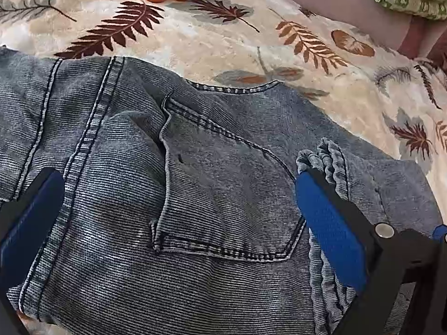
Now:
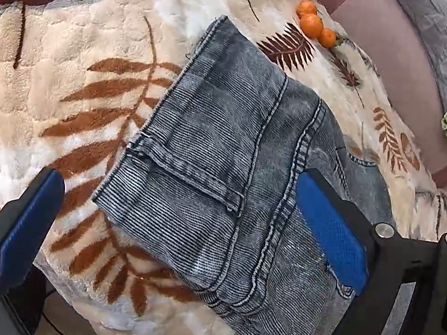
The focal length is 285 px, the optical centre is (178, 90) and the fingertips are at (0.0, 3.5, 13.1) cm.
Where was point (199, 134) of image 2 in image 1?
out of view
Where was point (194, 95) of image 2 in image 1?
out of view
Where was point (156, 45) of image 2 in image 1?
out of view
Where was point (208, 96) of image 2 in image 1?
out of view
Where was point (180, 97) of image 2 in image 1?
out of view
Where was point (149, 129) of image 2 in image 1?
out of view
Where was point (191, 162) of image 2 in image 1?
out of view
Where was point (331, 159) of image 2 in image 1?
[150, 113]
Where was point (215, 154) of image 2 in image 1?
out of view
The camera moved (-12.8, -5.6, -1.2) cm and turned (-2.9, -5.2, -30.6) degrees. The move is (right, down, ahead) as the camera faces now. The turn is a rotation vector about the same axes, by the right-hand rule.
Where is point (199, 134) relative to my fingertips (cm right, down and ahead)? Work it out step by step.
In image 1: out of view, so can't triangulate
Depth: about 15.3 cm
Right of the camera = (x - centre x) * depth / focal length = (199 - 178) * 15.3 / 285 = 1.1 cm
Down from the camera = (y - centre y) * depth / focal length = (134 - 90) * 15.3 / 285 = 2.4 cm
From the fingertips = (right, down, depth) - fingertips = (1.1, 2.4, 15.3) - (0.0, 3.5, 13.1) = (1.1, -1.1, 2.2) cm
Would closing now pinch that exact spot? no
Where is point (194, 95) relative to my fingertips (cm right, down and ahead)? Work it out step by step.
In image 1: out of view, so can't triangulate
Depth: about 16.9 cm
Right of the camera = (x - centre x) * depth / focal length = (194 - 178) * 16.9 / 285 = 0.9 cm
Down from the camera = (y - centre y) * depth / focal length = (95 - 90) * 16.9 / 285 = 0.3 cm
From the fingertips = (right, down, depth) - fingertips = (0.9, 0.3, 16.9) - (0.0, 3.5, 13.1) = (0.9, -3.2, 3.8) cm
Would closing now pinch that exact spot? no
